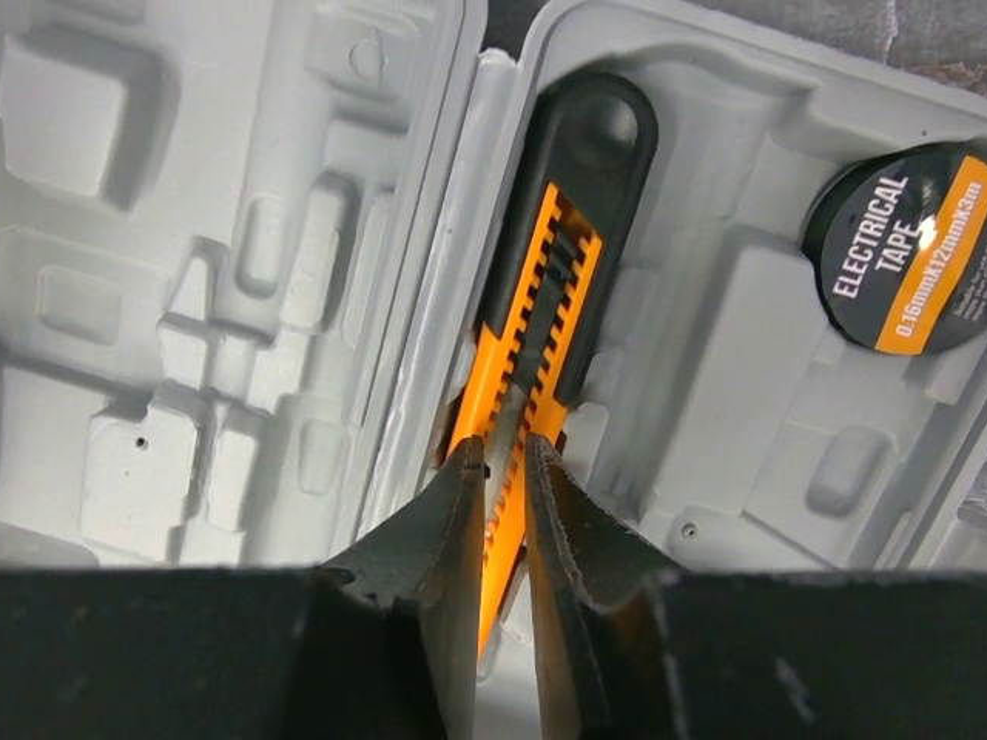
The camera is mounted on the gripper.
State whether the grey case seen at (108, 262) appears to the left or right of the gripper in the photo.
Left.
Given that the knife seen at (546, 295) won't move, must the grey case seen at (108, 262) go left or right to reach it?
Right.
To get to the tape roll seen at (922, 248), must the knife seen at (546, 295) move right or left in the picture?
Right.
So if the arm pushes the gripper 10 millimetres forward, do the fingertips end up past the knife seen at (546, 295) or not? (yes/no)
No.
